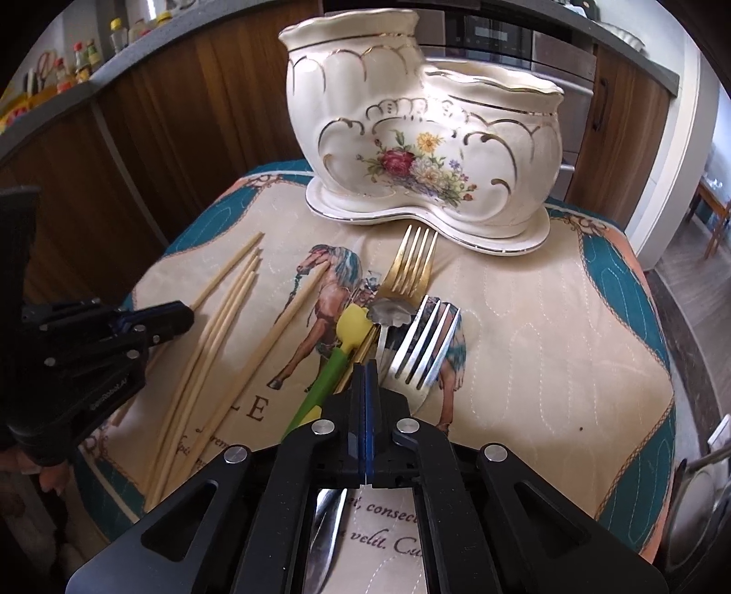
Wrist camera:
[request] Which object lies further away from the lens, point 550,293 or point 341,115?
[reply] Point 550,293.
[request] Given point 383,523 and point 397,198, return the one closer to the camera.
[reply] Point 383,523.
[request] Please give distance of point 405,281 from point 550,293.
[reply] Approximately 9.5 cm.
